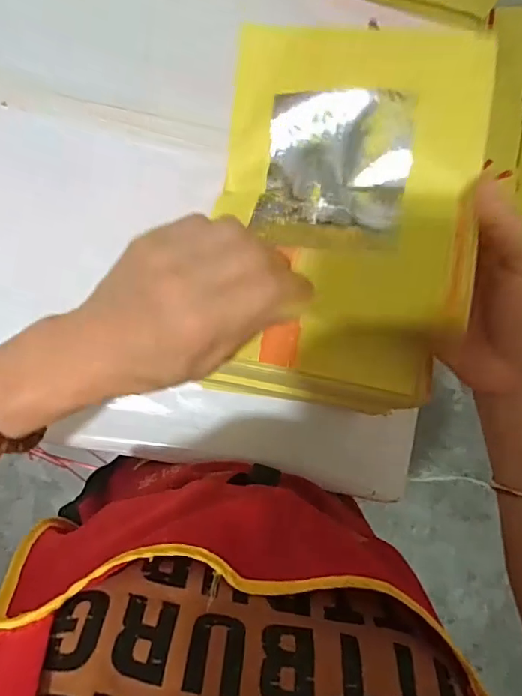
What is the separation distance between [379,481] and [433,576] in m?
1.138

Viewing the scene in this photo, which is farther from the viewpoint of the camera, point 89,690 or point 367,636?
point 367,636

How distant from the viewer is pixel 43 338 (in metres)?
0.255

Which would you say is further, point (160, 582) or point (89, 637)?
point (160, 582)

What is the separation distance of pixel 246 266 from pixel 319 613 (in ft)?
0.506

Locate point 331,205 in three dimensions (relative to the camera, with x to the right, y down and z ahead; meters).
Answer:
(0.042, -0.086, 0.312)

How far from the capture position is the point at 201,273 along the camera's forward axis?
0.228m

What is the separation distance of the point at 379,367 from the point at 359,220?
8.9 centimetres

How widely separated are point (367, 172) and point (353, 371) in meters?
0.121

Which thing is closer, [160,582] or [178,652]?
[178,652]

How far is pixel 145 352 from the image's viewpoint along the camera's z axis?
23.5 centimetres

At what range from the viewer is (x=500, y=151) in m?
1.071

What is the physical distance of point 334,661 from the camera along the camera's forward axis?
0.649 feet

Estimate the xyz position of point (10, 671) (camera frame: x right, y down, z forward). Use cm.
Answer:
(-8.7, 11.2, 17.9)

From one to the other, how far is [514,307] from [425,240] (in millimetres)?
59

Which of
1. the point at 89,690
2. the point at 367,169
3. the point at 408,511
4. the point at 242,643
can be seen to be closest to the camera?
the point at 89,690

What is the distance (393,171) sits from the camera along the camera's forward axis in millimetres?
302

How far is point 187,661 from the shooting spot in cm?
19.0

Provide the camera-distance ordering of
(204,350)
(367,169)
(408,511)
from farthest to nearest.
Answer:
1. (408,511)
2. (367,169)
3. (204,350)

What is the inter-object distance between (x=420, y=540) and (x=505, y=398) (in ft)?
4.423

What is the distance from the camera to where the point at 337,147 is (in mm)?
317

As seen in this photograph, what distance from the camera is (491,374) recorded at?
28.1 centimetres

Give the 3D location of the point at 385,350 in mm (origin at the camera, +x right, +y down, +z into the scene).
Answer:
(74, 2, 308)
